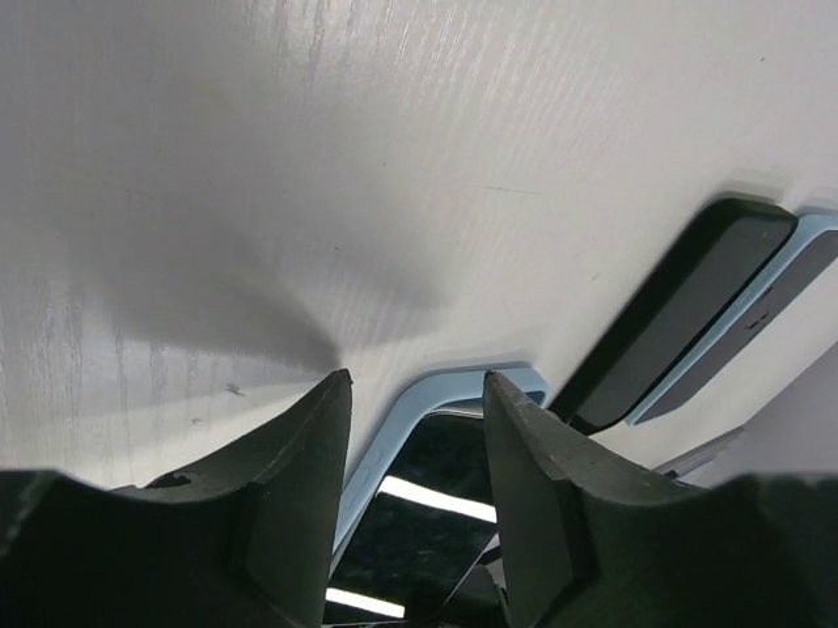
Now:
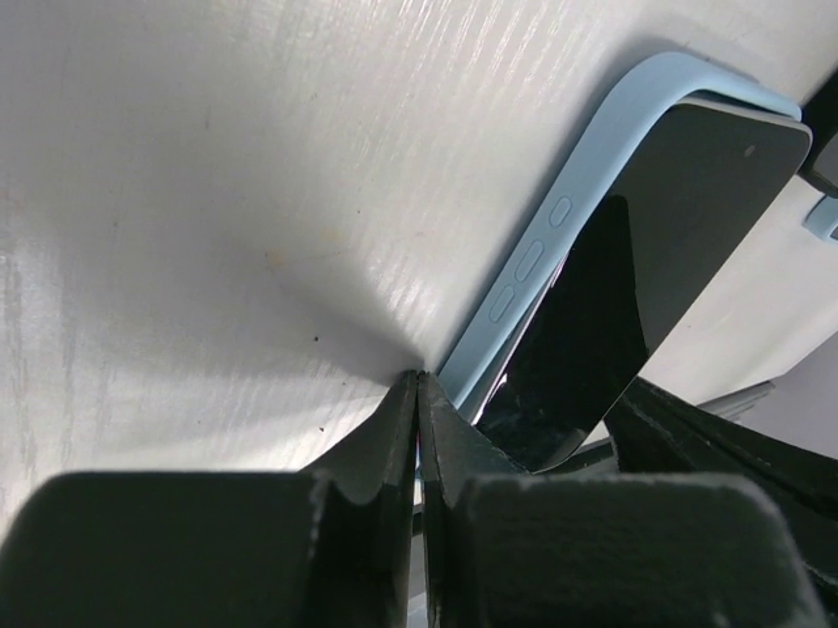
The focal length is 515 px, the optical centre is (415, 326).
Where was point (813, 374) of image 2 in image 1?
[771, 424]
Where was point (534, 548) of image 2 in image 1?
on the gripper
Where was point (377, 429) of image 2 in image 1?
on the gripper
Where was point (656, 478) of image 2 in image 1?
on the gripper
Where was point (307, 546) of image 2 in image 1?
on the gripper
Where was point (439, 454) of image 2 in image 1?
on the gripper
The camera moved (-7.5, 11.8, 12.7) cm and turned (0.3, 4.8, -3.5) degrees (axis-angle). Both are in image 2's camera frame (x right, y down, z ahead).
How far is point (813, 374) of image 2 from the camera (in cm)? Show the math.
Match in image 1: (771, 424)
Lens distortion: too large to triangulate
Depth by eye: about 68.7 cm
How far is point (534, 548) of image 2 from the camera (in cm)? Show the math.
Match in image 1: it moves with the camera, so can't triangulate
Depth by eye: about 3.0 cm
